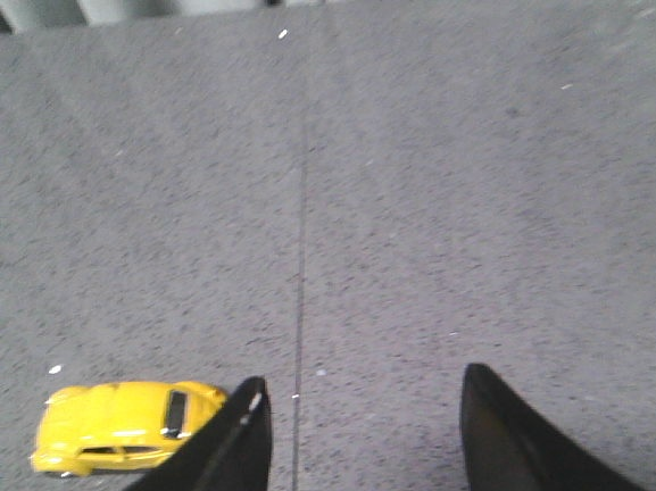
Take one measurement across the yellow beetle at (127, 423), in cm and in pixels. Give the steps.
Real size ≈ 4.7 cm
Opposite edges: (124, 382), (132, 469)
Apparent size = √((132 − 124)² + (469 − 382)²) = 87 px
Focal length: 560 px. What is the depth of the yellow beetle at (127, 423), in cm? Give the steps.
Depth = focal length × real size ÷ apparent size = 560 × 4.7 ÷ 87 = 30.3 cm
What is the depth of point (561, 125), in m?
0.433
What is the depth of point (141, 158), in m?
0.459
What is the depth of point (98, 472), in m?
0.319
